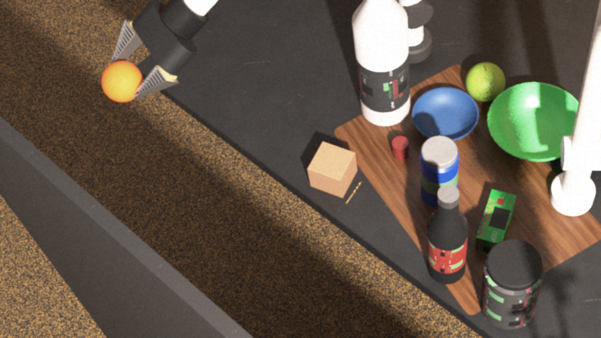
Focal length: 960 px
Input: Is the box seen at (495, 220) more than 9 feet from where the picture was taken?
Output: no
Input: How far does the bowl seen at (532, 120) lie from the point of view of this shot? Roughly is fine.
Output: Its depth is about 5 feet.
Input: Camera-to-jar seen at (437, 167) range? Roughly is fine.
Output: 5 feet from the camera.
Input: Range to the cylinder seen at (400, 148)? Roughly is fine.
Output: 5 feet from the camera.
